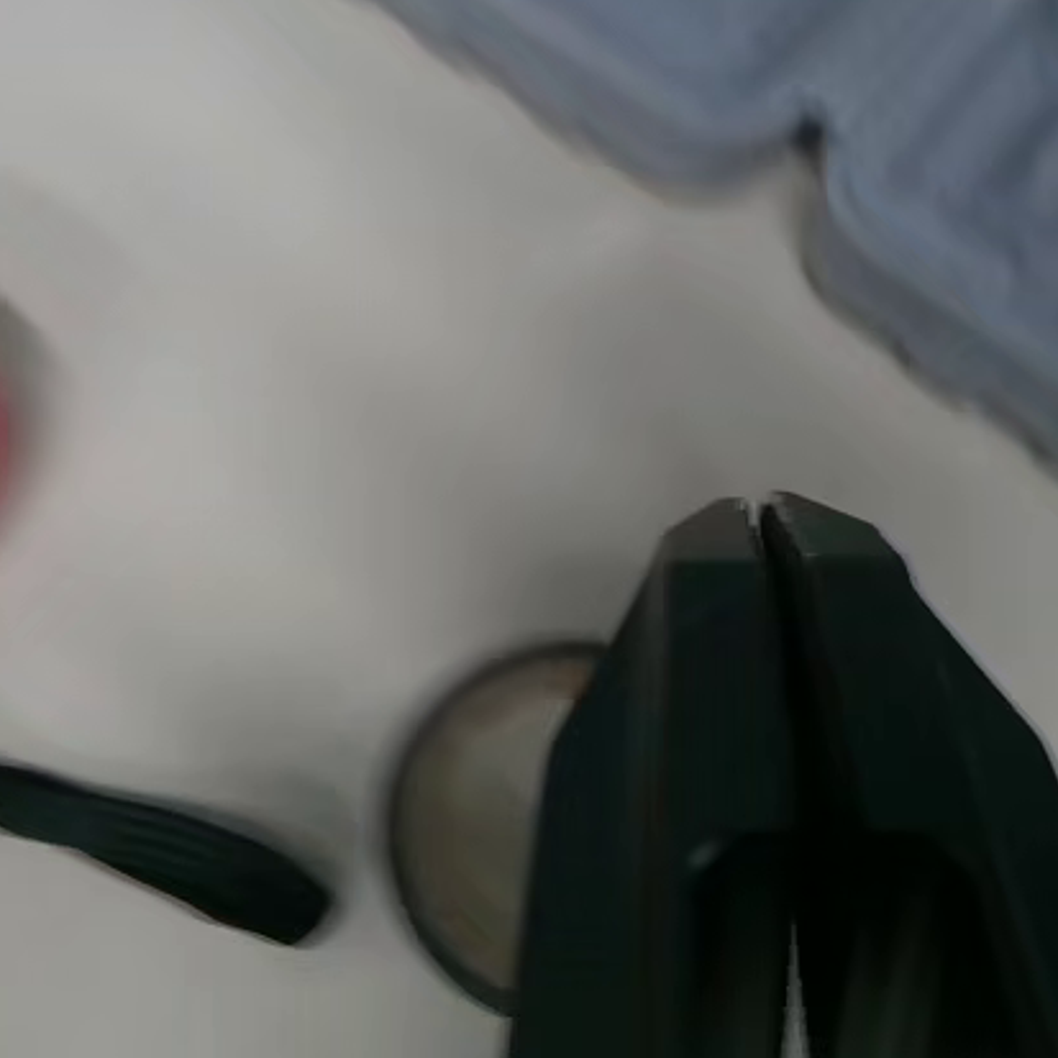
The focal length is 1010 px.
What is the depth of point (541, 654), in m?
0.129
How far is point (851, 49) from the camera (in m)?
0.173
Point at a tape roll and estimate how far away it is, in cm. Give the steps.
Position in the image: (470, 826)
Edge pixels: (433, 960), (513, 650)
Span in pixels = sqrt((513 - 433)^2 + (960 - 650)^2) = 320 px
Physical span ≈ 3.6 cm
Distance from the camera = focal length * physical span / span in pixels = 1010 * 3.6 / 320 = 11.4 cm
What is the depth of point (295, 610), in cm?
12.7
